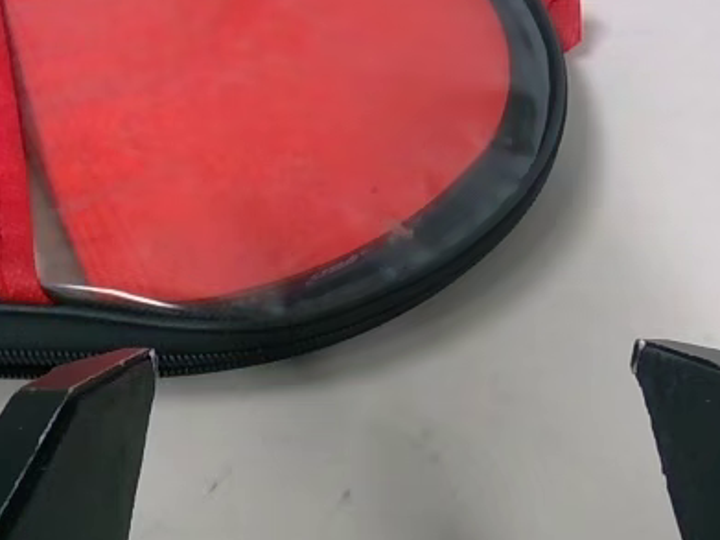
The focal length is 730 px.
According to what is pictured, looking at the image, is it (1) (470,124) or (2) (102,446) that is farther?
(1) (470,124)

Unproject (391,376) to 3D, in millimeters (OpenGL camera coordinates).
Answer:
(7, -25, -171)

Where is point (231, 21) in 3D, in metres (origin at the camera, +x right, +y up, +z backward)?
(-0.037, 0.072, -0.210)

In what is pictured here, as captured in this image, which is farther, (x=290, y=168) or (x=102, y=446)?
(x=290, y=168)

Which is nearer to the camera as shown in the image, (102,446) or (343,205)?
(102,446)

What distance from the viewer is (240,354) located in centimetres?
16.4

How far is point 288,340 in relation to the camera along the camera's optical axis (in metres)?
0.164

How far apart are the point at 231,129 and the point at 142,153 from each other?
0.078 ft

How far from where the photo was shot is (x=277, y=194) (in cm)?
18.0

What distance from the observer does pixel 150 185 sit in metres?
0.181

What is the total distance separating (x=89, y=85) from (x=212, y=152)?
0.043 metres

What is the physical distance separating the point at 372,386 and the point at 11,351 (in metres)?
0.083

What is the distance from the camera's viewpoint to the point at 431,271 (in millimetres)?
169

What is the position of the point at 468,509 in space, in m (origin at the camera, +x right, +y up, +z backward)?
(0.023, -0.051, -0.153)

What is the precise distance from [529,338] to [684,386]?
0.083 m

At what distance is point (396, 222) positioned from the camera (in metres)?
0.175

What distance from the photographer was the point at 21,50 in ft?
0.664

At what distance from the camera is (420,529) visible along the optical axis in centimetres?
15.1

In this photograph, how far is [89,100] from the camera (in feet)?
0.639

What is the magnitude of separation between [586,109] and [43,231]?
0.498 feet

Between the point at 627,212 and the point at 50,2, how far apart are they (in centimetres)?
17.5
